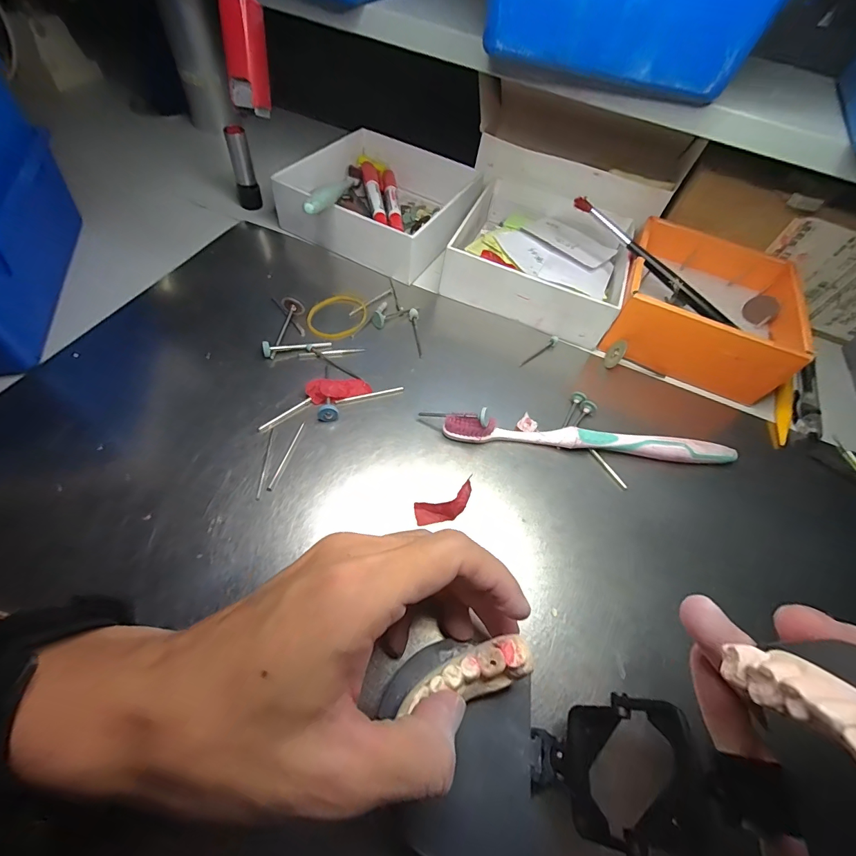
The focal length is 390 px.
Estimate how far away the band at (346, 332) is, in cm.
28.5
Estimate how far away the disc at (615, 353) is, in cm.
28.9
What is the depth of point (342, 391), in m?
0.24
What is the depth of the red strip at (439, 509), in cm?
21.0
